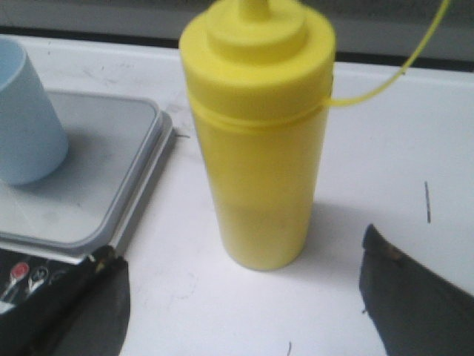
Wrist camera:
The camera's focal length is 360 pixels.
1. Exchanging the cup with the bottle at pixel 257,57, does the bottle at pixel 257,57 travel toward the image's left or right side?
left
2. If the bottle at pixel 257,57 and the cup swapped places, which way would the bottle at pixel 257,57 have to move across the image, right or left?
left
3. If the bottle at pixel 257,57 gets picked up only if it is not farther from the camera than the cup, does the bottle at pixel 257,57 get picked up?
yes
